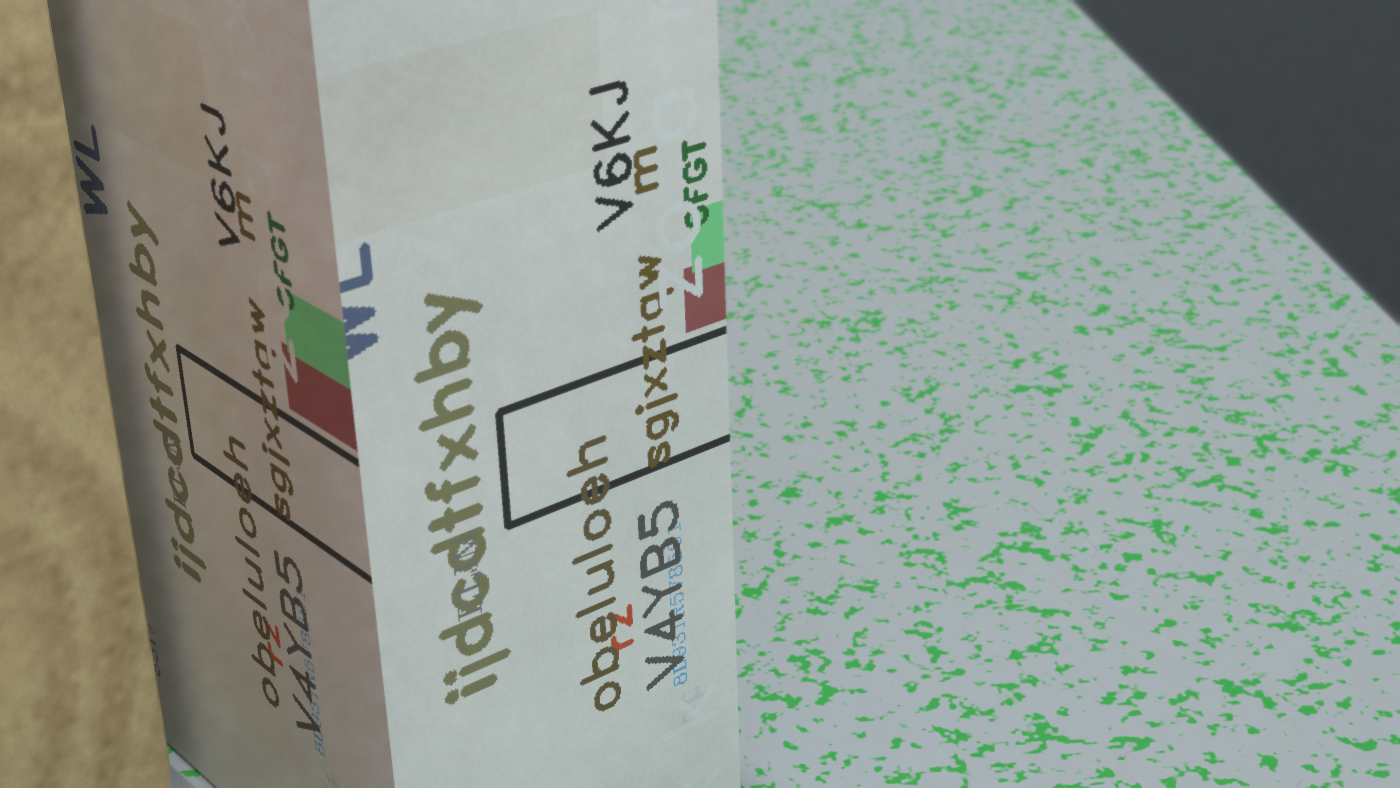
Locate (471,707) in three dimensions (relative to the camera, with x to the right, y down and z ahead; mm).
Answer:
(-35, 48, 343)

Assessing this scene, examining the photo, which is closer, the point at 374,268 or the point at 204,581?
the point at 374,268

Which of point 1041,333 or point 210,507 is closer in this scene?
point 210,507

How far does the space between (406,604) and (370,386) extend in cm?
3.6

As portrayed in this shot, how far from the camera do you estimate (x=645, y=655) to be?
363mm

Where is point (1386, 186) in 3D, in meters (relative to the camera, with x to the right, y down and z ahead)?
(0.817, -0.247, 2.688)

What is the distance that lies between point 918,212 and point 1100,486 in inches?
6.67

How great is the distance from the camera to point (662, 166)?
0.333 metres

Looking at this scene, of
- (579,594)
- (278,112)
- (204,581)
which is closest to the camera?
(278,112)

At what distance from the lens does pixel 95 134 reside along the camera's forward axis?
352 mm

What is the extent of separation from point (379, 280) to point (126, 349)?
81 millimetres

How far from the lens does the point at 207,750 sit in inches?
15.58

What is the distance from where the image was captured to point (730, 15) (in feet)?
2.714

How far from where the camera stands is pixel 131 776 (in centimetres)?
39.3

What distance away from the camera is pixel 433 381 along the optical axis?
12.52 inches

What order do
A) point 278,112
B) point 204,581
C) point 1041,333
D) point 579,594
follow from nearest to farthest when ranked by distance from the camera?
point 278,112 < point 579,594 < point 204,581 < point 1041,333

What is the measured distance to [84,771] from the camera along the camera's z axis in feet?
1.263

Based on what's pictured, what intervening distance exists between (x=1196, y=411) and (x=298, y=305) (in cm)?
26.8

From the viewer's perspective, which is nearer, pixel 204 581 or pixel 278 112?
pixel 278 112

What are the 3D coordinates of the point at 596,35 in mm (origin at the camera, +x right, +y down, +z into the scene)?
(-15, -50, 317)

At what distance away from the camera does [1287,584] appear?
1.476 feet

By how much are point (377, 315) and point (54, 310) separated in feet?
0.244
